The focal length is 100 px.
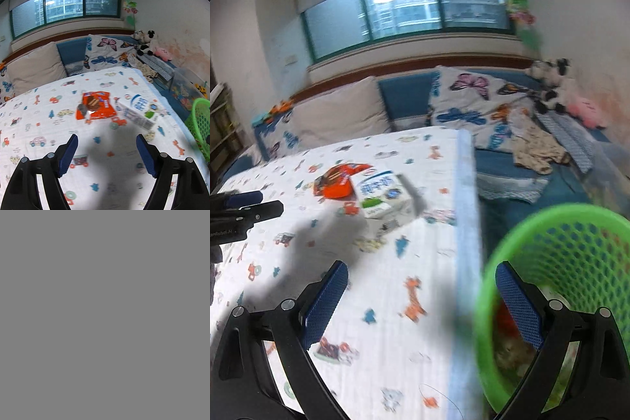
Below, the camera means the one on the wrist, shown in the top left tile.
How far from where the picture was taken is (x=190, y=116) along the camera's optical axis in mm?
252

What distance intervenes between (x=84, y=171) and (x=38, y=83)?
0.898 m

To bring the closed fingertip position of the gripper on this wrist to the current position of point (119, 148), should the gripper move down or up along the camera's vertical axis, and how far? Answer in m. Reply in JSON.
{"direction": "down", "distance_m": 0.055}

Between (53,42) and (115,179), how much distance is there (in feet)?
3.655

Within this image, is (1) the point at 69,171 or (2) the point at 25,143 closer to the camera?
(1) the point at 69,171

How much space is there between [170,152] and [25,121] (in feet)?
1.409

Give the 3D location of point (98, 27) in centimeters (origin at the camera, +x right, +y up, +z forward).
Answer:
(-11.0, 128.7, 128.5)

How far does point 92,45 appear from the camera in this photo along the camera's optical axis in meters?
0.880

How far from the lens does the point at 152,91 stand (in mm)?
337

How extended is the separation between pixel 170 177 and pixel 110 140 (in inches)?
7.08

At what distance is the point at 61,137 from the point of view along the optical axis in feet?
0.715

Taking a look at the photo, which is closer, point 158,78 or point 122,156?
point 122,156

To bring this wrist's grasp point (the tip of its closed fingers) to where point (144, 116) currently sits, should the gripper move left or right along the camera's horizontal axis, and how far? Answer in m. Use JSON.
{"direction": "right", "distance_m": 0.087}

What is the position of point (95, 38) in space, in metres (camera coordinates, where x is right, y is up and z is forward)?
(-0.096, 0.687, 0.862)

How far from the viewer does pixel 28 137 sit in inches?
8.15

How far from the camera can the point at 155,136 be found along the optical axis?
0.717ft

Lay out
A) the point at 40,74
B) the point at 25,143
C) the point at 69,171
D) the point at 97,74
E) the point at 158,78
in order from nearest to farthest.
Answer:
the point at 69,171, the point at 25,143, the point at 97,74, the point at 40,74, the point at 158,78

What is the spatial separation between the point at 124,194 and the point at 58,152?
16.4cm

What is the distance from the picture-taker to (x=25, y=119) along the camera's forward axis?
0.815ft

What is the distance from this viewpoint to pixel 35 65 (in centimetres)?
71.5

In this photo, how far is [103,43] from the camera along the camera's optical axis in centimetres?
88.4

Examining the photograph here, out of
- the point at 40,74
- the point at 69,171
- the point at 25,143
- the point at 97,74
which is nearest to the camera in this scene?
the point at 69,171

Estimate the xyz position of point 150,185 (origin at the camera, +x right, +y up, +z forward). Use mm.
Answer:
(94, -166, 139)

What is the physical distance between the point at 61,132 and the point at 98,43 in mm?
953

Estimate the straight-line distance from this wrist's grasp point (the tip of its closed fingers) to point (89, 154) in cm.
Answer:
9.8

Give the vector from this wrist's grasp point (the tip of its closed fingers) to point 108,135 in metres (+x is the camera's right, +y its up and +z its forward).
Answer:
(0.007, -0.031, 0.096)

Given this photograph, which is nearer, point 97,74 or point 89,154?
point 89,154
